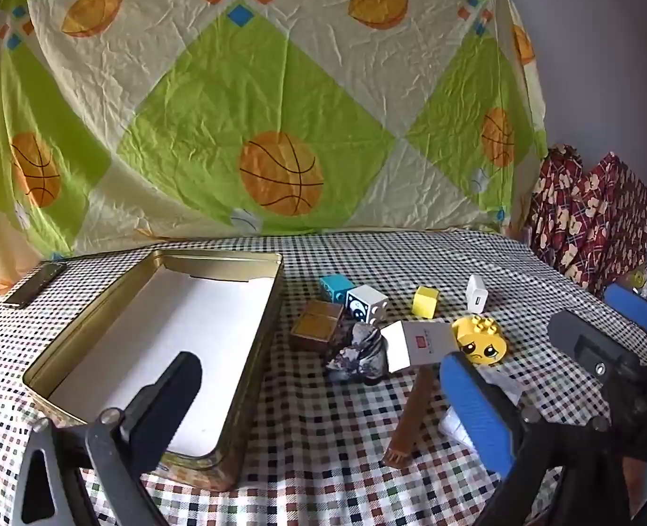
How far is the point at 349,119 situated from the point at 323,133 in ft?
0.192

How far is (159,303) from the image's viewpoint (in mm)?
324

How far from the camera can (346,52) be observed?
43.6 cm

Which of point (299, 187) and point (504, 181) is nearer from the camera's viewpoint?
point (299, 187)

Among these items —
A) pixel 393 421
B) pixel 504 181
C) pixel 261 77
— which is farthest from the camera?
pixel 504 181

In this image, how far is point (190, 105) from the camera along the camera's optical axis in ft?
1.314

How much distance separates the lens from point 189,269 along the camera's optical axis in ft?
1.271

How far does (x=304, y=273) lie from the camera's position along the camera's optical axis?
442 millimetres

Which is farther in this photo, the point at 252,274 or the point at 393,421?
the point at 252,274

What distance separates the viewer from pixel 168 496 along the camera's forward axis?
0.124 metres

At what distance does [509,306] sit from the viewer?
370 millimetres

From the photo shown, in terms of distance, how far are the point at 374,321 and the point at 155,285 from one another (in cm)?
29.5

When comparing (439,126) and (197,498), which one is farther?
(439,126)

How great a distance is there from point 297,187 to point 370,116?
0.660 feet

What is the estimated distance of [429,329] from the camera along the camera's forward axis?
251 millimetres

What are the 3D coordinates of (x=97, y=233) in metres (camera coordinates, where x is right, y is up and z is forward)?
(-0.444, 0.062, 0.438)

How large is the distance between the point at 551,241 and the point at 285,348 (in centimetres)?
85.7

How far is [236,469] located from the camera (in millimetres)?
148

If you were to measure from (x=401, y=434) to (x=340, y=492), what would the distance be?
58 millimetres

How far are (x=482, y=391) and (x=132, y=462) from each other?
4.16 inches

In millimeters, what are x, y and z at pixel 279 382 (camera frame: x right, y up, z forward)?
(-39, -105, 237)

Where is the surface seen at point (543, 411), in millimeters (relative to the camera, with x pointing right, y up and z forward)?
(216, -142, 192)

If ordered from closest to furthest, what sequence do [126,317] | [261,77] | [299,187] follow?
[126,317], [261,77], [299,187]
